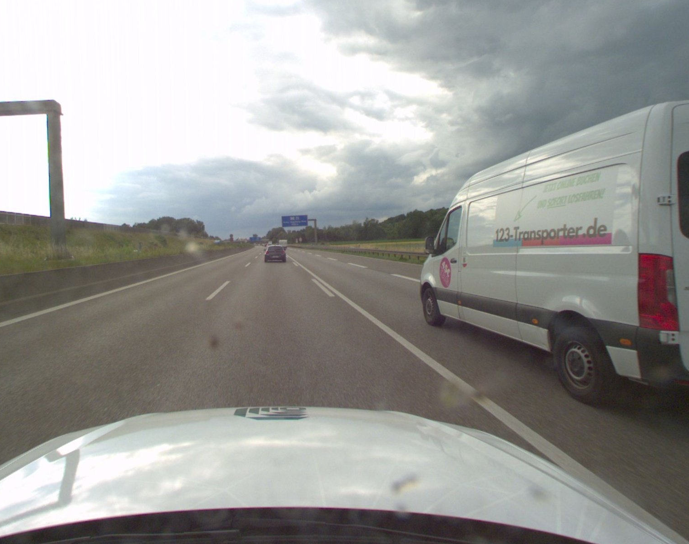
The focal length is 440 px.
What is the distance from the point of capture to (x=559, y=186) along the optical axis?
497cm

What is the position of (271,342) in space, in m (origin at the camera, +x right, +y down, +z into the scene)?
(-1.17, 1.05, 6.68)

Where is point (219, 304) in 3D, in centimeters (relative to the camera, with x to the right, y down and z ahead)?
(-326, 83, 1084)

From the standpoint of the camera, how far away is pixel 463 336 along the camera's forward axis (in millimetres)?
7357

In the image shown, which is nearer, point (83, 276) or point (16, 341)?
point (16, 341)

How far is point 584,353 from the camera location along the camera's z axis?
460 centimetres

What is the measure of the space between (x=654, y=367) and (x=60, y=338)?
766cm

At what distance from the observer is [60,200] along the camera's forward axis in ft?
50.0

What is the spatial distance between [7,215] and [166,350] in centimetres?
6815

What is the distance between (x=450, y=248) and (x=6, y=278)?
382 inches

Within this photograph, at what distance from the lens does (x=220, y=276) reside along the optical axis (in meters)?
20.4

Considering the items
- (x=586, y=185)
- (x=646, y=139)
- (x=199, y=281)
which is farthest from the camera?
(x=199, y=281)

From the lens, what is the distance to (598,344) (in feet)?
14.6

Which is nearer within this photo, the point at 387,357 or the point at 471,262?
the point at 387,357

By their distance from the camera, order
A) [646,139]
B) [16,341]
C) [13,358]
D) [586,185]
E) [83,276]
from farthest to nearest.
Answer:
[83,276] → [16,341] → [13,358] → [586,185] → [646,139]

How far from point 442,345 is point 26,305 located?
9.63 meters

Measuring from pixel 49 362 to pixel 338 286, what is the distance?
1094 cm

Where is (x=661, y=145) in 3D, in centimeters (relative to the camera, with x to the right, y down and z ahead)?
(234, -98, 381)

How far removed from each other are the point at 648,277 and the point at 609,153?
3.84ft

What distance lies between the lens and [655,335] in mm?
4128

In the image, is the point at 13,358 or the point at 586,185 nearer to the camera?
the point at 586,185

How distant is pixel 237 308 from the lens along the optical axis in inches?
409

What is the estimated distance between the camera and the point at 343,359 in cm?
580
